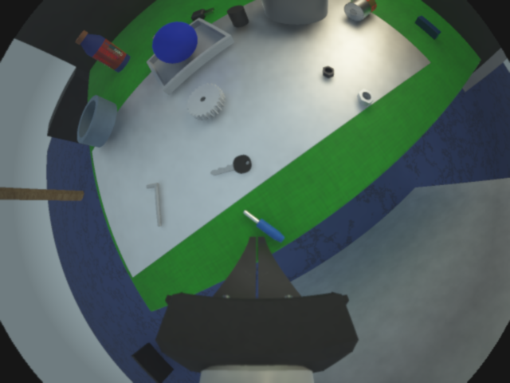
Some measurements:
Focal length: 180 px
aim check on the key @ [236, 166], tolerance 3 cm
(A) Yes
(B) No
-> (B) No
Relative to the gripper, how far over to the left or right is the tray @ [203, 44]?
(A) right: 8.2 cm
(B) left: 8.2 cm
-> (B) left: 8.2 cm
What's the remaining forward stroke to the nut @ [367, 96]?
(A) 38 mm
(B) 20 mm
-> (A) 38 mm
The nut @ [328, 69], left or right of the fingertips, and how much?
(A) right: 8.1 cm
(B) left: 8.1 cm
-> (A) right: 8.1 cm
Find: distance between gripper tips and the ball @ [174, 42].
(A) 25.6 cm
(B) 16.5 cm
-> (A) 25.6 cm
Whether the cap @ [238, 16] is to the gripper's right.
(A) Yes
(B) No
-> (B) No
